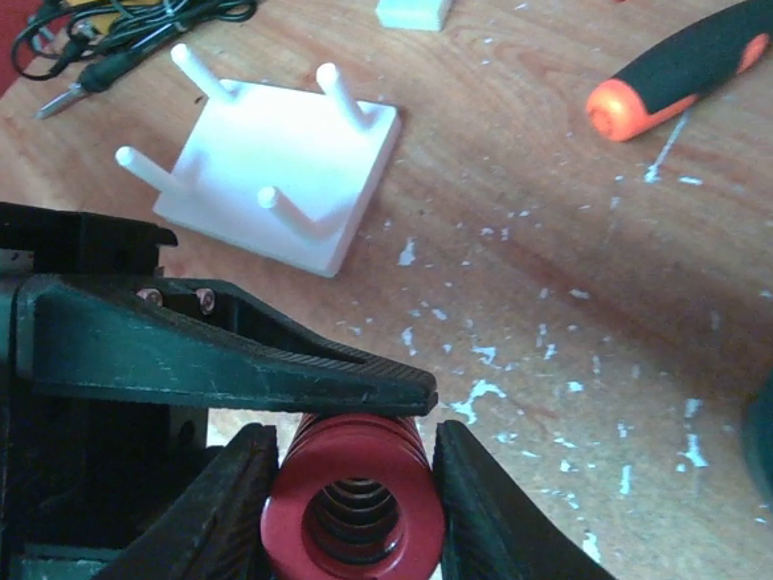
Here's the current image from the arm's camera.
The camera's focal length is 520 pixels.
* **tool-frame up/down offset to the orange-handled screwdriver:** 4.5 cm up
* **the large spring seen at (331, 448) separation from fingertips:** 1.5 cm
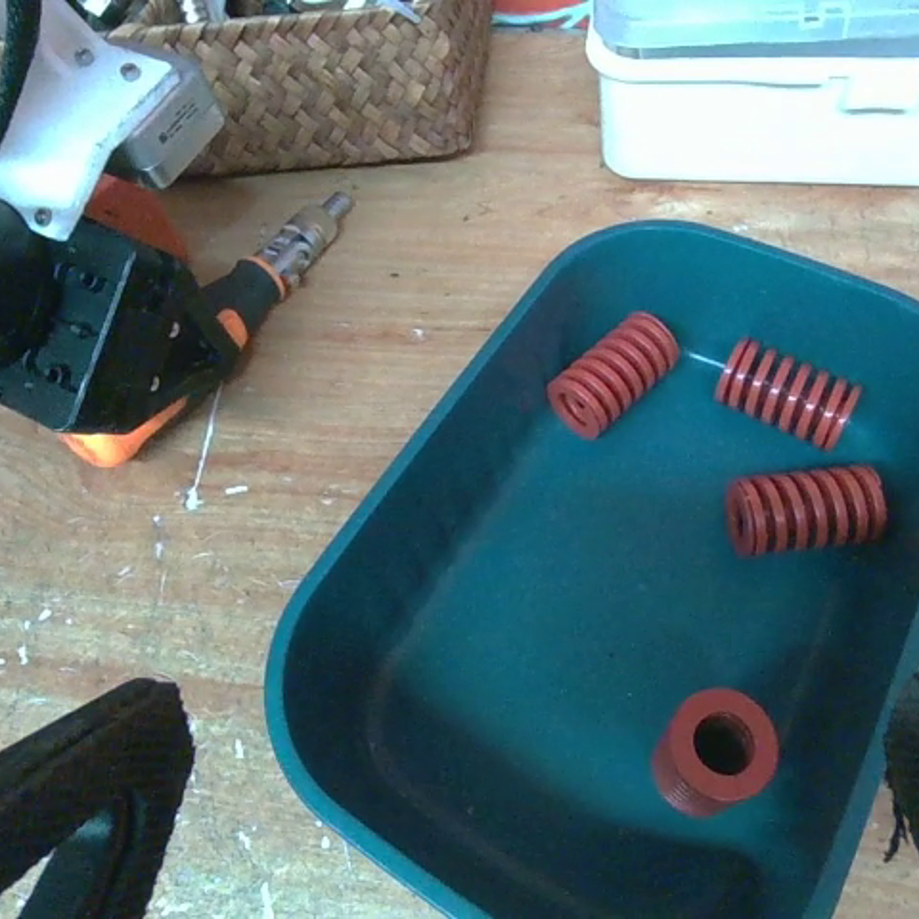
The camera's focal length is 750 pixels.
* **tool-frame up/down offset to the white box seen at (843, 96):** 6.7 cm up
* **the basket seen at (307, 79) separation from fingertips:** 36.9 cm
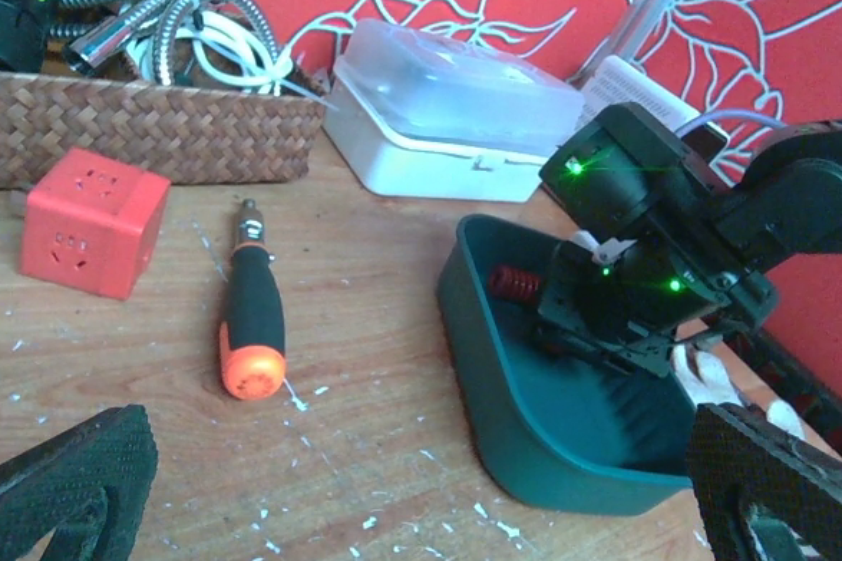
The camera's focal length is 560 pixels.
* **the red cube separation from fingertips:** 27.0 cm
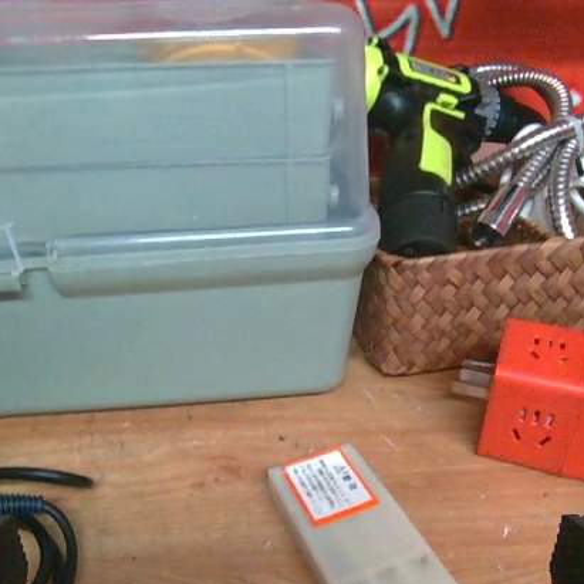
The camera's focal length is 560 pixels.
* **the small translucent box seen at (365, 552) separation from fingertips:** 15.5 cm
